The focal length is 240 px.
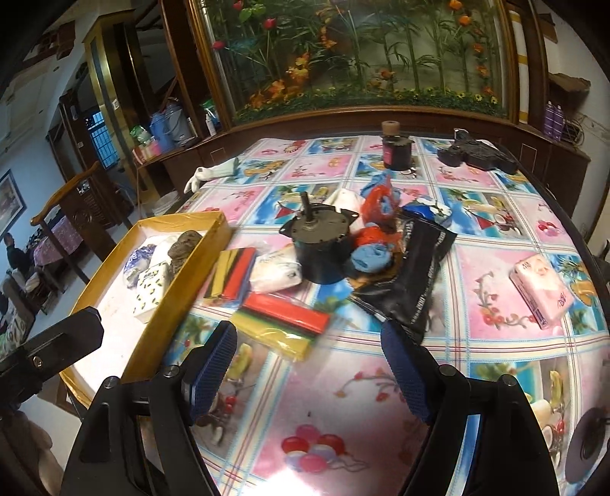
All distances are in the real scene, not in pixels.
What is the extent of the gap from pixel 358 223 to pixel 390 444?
0.210m

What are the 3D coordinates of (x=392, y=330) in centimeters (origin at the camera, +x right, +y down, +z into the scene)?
(3.9, 3.3, 10.3)

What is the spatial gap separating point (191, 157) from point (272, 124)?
2.014 ft

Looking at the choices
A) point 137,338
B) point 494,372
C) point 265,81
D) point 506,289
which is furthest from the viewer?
point 265,81

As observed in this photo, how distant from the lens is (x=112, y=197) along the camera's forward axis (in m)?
0.827

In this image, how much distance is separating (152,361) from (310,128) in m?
1.347

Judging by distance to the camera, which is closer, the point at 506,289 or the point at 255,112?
the point at 506,289

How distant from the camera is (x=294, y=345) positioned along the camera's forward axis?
0.180 meters

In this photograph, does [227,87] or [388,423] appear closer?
[388,423]

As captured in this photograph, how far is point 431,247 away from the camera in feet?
0.649

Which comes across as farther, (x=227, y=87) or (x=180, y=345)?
(x=227, y=87)

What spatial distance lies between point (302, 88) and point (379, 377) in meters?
1.434

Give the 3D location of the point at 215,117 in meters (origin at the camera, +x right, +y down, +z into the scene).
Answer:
(-0.648, -0.994, 1.306)

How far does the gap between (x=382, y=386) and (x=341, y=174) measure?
14.60 inches

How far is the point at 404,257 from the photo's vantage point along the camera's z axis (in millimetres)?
195

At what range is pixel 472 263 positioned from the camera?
21.8 centimetres

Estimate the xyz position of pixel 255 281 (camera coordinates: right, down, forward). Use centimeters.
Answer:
(-5.0, 1.9, 21.5)

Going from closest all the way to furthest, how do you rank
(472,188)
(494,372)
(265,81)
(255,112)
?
(494,372)
(472,188)
(265,81)
(255,112)

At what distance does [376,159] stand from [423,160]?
0.339 ft

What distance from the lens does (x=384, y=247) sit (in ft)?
0.699

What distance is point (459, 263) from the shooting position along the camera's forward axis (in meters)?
0.223

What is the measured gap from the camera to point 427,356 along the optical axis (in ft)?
0.265

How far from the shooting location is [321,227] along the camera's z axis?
0.725 feet
